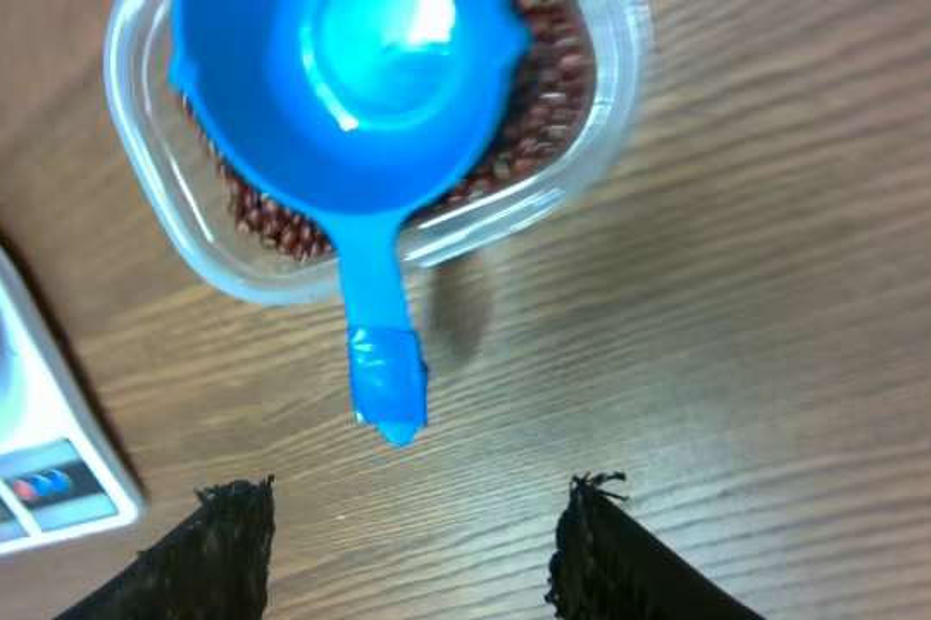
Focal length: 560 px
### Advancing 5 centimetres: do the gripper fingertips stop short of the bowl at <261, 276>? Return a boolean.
True

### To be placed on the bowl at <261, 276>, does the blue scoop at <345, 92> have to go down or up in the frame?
Down

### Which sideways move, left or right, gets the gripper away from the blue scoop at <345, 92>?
Right

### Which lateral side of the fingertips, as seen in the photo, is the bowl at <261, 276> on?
Left

